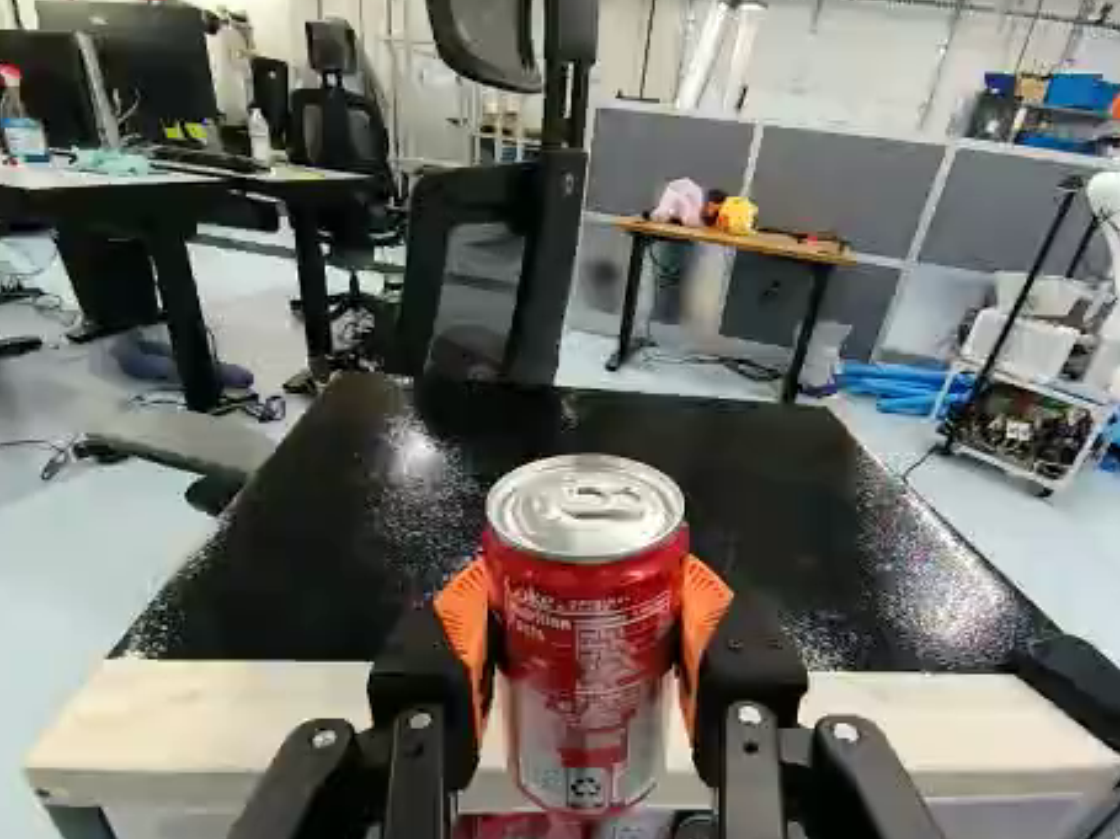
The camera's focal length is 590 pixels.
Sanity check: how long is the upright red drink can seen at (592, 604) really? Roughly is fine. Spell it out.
eleven centimetres
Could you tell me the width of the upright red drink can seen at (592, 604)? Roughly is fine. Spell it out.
four centimetres
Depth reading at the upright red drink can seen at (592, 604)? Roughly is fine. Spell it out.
fifteen centimetres
